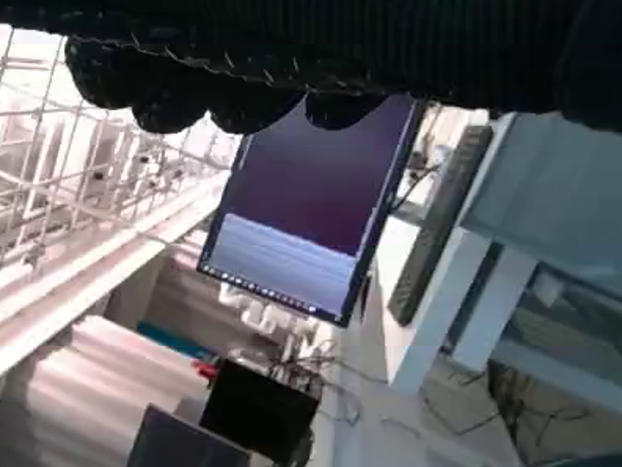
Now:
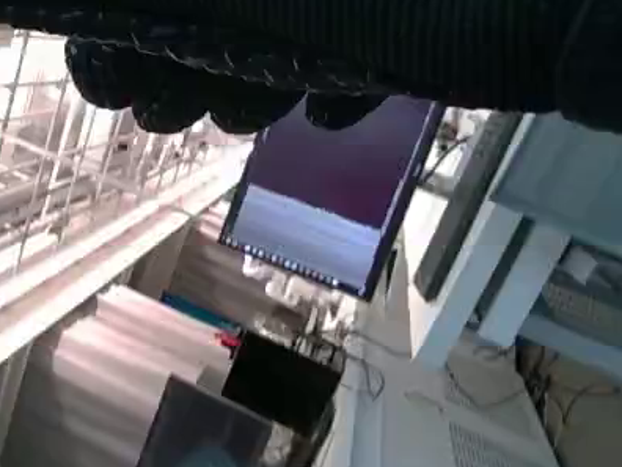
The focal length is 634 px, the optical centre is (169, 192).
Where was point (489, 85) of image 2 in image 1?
on the gripper
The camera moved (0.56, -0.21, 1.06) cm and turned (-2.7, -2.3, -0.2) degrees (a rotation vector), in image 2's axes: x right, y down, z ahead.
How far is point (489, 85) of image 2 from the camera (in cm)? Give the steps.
In image 1: it moves with the camera, so can't triangulate
Estimated depth ≈ 5.7 cm
